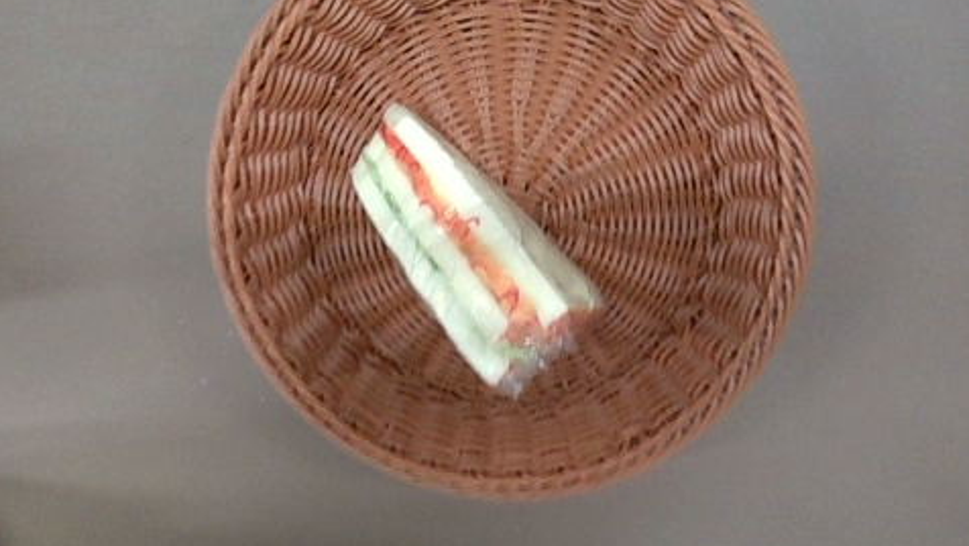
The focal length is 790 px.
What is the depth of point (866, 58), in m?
0.401
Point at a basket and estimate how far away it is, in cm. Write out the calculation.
Pixel: (577, 51)
Endpoints: (241, 59), (782, 329)
Apparent size = sqrt((782 - 241)**2 + (329 - 59)**2) = 605 px
Actual size ~ 28.6 cm
Depth = focal length * actual size / apparent size = 790 * 28.6 / 605 = 37.3 cm
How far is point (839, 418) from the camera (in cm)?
47.0
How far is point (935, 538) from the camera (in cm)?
49.7
